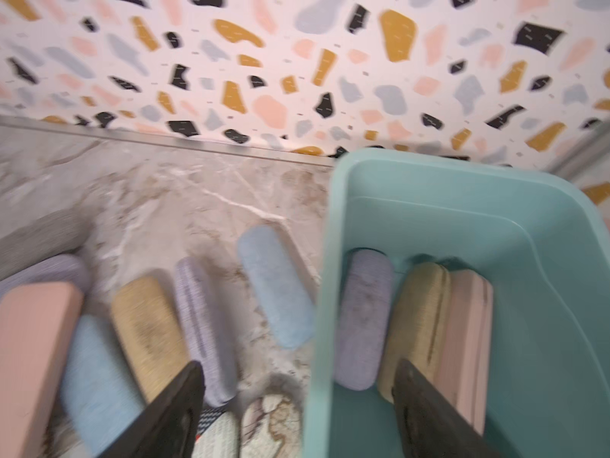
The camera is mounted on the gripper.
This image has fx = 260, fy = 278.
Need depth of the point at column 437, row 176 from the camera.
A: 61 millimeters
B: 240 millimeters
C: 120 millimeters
B
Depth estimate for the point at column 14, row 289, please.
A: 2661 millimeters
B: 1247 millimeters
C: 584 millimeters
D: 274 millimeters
D
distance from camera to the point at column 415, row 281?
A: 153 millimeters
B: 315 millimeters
B
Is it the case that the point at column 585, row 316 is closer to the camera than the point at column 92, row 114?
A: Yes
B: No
A
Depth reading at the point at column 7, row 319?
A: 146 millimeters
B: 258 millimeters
B
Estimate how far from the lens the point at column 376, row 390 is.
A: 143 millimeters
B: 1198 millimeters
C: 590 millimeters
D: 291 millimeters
D
